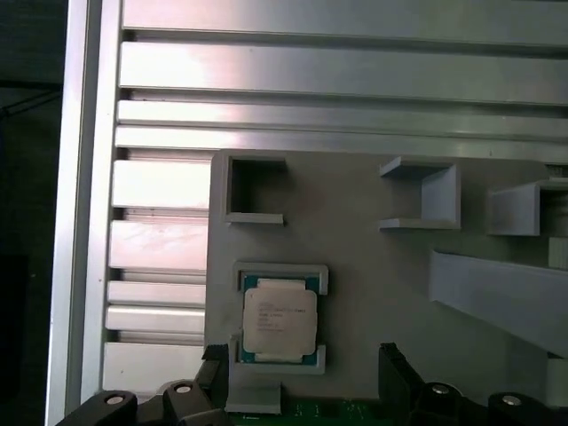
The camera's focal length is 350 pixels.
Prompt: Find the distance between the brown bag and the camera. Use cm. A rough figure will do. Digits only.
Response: not in this picture

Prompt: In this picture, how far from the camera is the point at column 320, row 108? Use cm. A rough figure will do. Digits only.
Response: 23

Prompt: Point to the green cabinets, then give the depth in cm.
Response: green cabinets not found

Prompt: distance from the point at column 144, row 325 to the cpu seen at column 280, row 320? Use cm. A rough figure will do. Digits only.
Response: 9

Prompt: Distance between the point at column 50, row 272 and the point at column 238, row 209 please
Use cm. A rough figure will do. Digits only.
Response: 113

